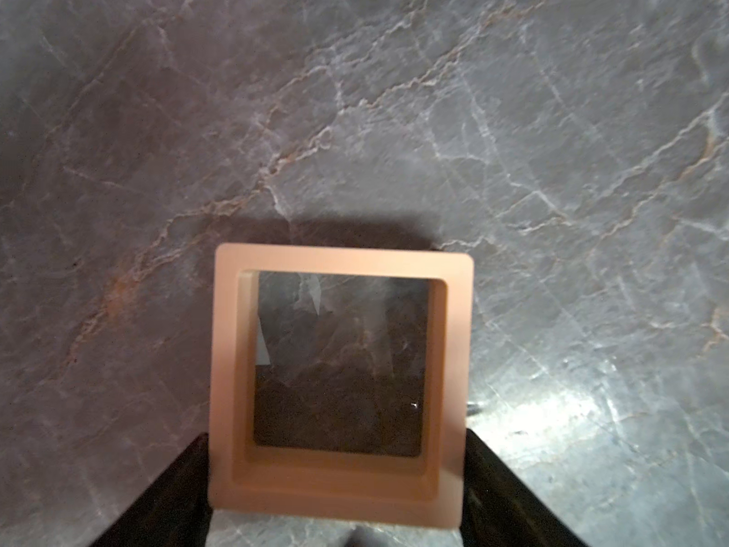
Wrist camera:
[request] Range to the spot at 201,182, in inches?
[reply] 4
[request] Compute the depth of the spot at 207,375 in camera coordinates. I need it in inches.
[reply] 4
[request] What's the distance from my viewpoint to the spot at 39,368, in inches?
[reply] 4
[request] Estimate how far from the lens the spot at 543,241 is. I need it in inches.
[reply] 4
